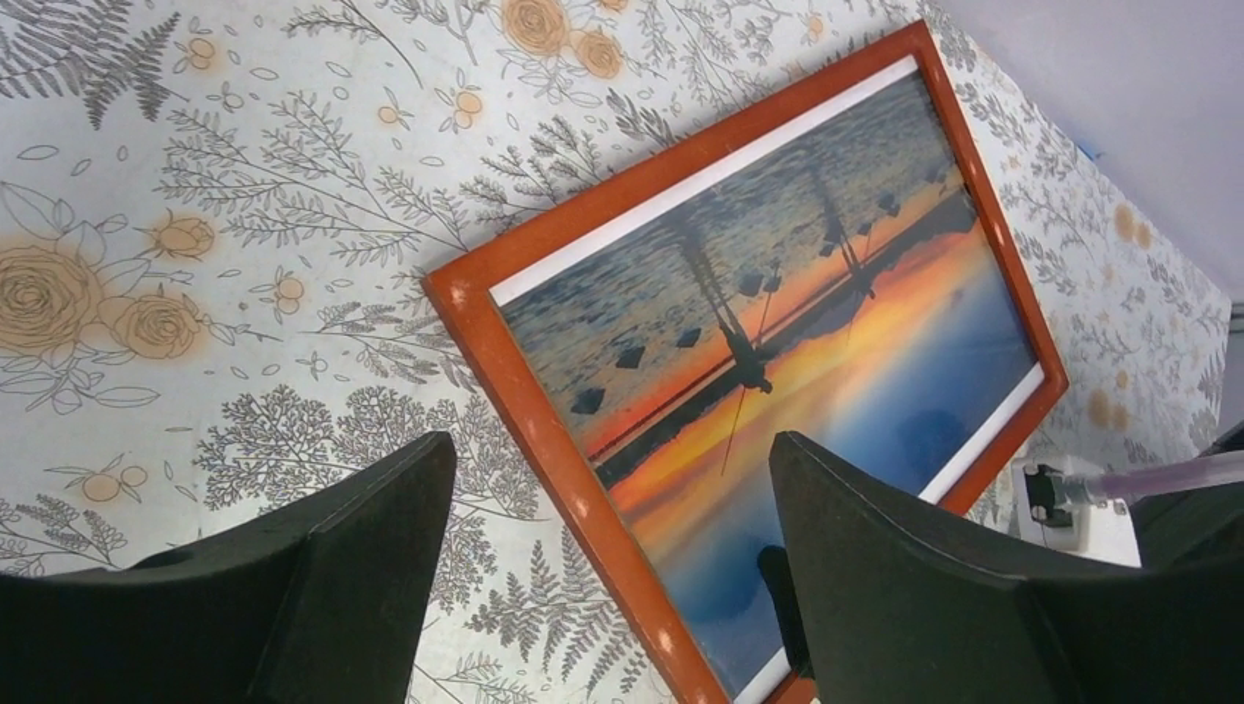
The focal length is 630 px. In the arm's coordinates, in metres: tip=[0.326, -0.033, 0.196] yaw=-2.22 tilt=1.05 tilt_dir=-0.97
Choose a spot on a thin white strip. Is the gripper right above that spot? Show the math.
Thin white strip: pixel (853, 96)
Going straight down, the gripper lands at: (442, 427)
Error right in the picture: about 0.278 m
Error up in the picture: about 0.234 m
Picture right, in the arm's axes = (cos(yaw), sin(yaw)) = (cos(-2.22), sin(-2.22)) = (-0.605, -0.797)
Picture up, in the arm's axes = (-sin(yaw), cos(yaw)) = (0.797, -0.605)
Move = error right * picture right + error up * picture up = 0.278 * (-0.605, -0.797) + 0.234 * (0.797, -0.605) = (0.018, -0.363) m
Goal = tip + move = (0.326, -0.033) + (0.018, -0.363) = (0.344, -0.396) m
Distance to move = sqrt(0.018^2 + (-0.363)^2) = 0.363 m
Lined up (within 0.02 m)? 0.363 >= 0.02, so no
